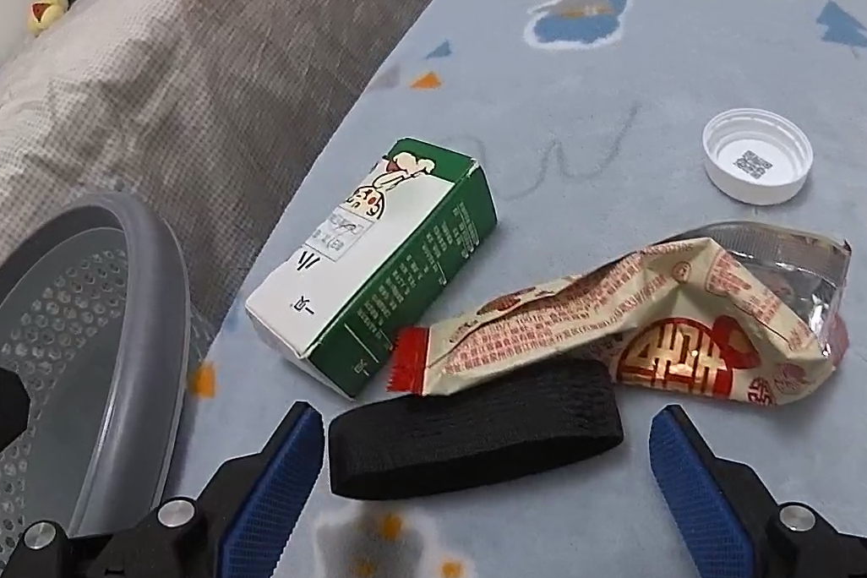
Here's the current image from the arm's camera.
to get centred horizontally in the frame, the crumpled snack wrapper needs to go left.
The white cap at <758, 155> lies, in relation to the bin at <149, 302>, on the right side of it in the image.
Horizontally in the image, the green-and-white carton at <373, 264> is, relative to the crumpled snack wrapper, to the left.
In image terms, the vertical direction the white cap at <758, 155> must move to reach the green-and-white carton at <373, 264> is down.
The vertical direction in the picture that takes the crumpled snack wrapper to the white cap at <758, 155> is up.
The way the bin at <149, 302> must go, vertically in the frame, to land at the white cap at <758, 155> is up.
